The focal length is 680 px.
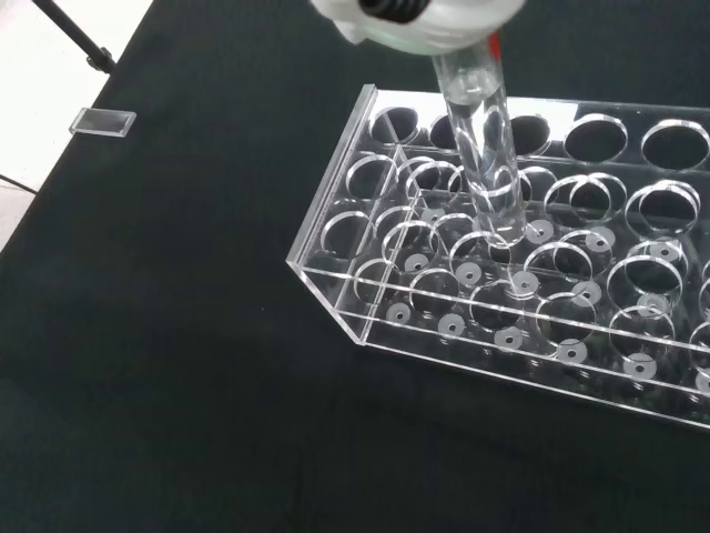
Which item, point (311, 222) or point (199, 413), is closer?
point (311, 222)

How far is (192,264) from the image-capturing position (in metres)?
0.35

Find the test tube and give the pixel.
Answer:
(485, 167)

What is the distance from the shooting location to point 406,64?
36.4cm

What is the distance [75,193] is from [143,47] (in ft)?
0.38

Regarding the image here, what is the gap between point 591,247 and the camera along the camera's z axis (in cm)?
27.2

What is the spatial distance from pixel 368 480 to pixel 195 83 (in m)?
0.27

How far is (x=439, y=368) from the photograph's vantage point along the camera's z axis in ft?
0.91

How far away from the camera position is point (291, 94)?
38.4 cm

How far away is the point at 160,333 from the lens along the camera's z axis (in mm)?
333

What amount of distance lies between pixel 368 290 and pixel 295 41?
191 millimetres

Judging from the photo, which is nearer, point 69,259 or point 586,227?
point 586,227

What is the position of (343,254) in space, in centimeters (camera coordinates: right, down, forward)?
(-0.6, -0.5, 25.8)

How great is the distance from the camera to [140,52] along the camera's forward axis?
0.45m

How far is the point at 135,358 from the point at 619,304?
0.725 ft

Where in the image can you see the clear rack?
(521,301)

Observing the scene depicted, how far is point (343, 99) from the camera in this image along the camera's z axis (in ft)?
1.21

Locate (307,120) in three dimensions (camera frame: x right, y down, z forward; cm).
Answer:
(-2.8, -8.0, 37.0)
